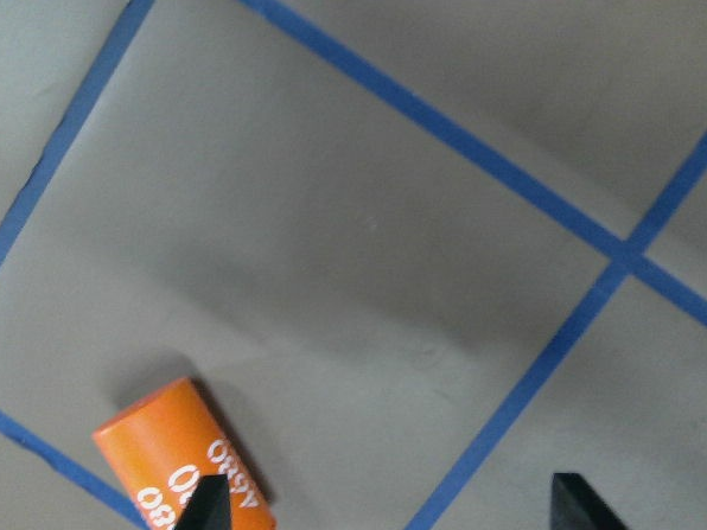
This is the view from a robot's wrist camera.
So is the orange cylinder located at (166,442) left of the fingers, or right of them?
Left
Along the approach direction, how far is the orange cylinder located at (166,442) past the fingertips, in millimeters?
~65 mm
